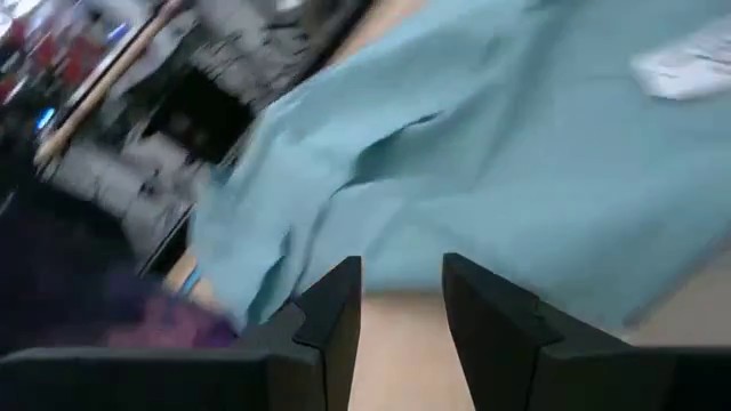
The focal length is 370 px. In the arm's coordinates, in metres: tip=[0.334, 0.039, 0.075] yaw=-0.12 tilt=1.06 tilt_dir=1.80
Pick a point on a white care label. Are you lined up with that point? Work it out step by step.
White care label: at (683, 70)
Going straight down, the gripper lands at: (489, 343)
Offset right in the image ~ 0.122 m
Offset up in the image ~ 0.116 m
Image right, in the arm's axes = (cos(yaw), sin(yaw)) = (cos(-0.12), sin(-0.12)) = (0.993, -0.120)
Image up, in the arm's axes = (-sin(yaw), cos(yaw)) = (0.120, 0.993)
Move = offset right * image right + offset up * image up = 0.122 * (0.993, -0.120) + 0.116 * (0.120, 0.993) = (0.135, 0.101) m
Target = tip + move = (0.334, 0.039) + (0.135, 0.101) = (0.469, 0.140) m
Length of the move = sqrt(0.135**2 + 0.101**2) = 0.169 m
Lined up (within 0.02 m)? 0.169 >= 0.02, so no
